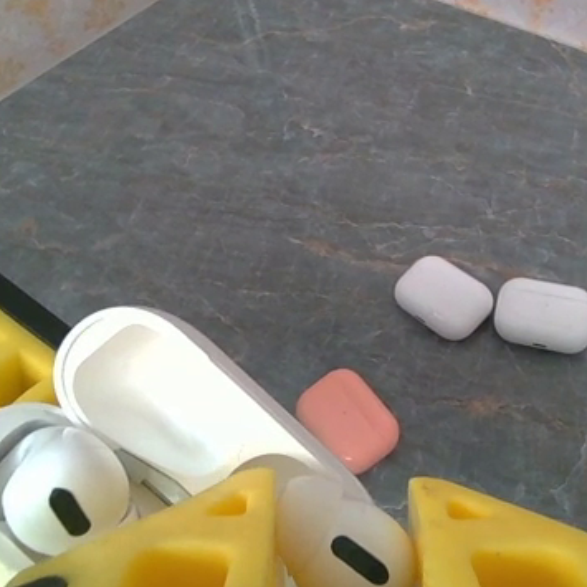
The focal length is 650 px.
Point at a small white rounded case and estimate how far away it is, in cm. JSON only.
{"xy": [541, 314], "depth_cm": 39.3}
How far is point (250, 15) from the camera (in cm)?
67.1
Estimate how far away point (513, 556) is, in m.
0.070
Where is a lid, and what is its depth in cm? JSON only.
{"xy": [141, 377], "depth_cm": 10.1}
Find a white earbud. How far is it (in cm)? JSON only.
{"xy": [57, 488], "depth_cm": 8.2}
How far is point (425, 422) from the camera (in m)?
0.380
